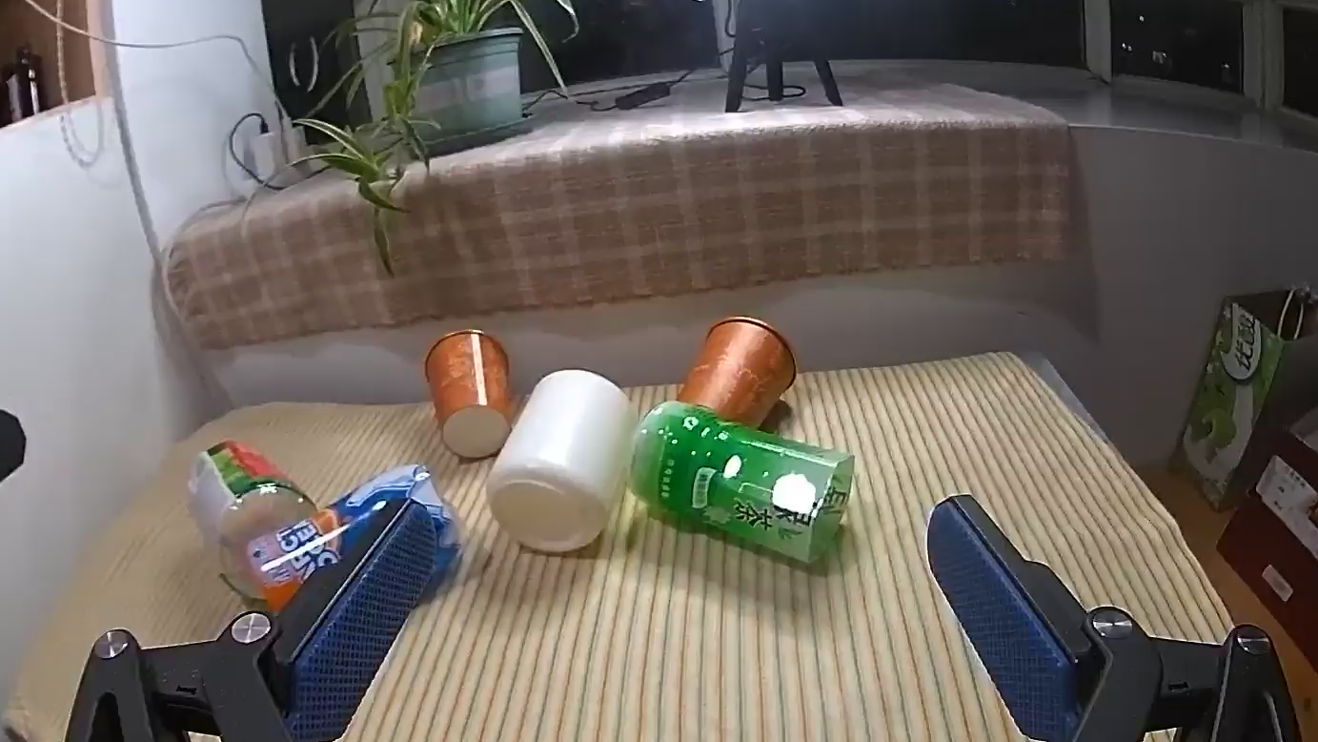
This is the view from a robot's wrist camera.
What's the actual width across the white cup? (in mm) Just the number.
74

ok so the white cup and the striped cloth, which one is further away from the camera in this shot
white cup

What's the straight distance from the white cup at (560, 474) over to the striped cloth at (694, 698)? (in mm) Just the number.
133

